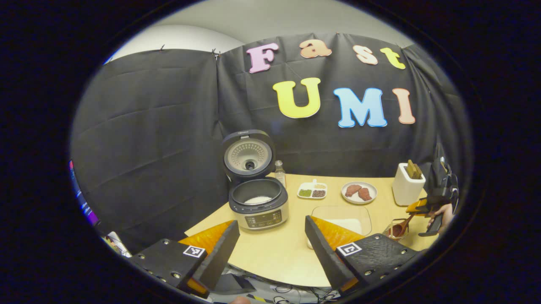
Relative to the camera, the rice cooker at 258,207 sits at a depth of 16 in.
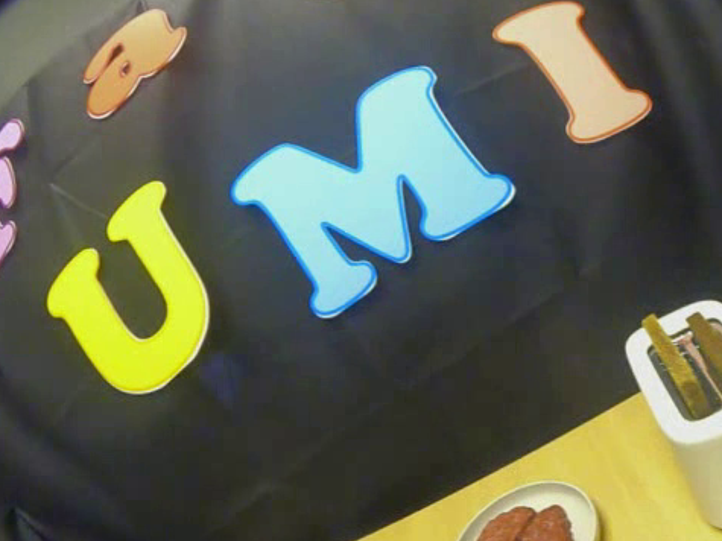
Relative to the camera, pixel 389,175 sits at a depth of 31 in.
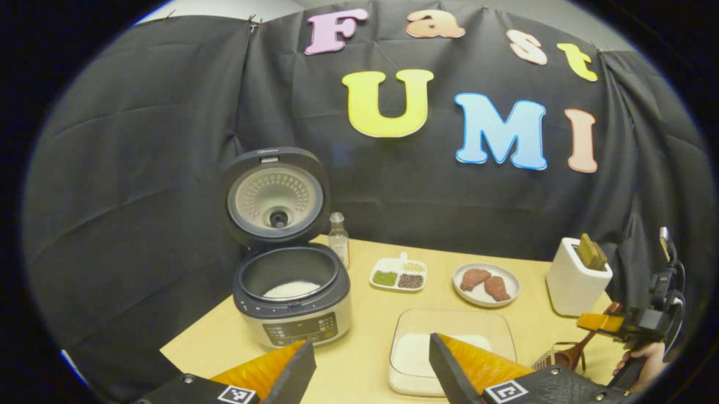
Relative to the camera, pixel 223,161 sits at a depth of 38 in.
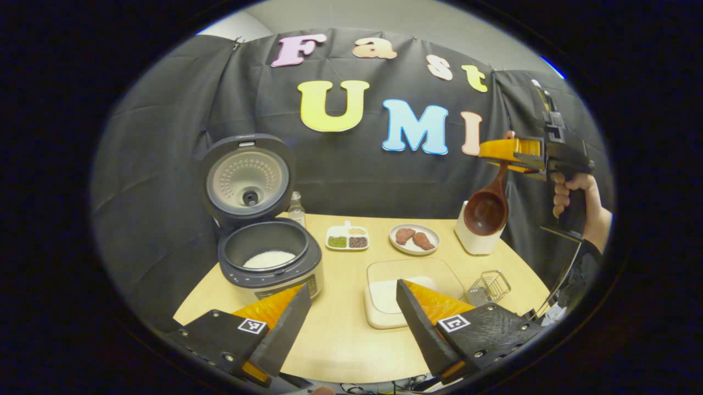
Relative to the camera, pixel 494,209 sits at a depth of 7 in.
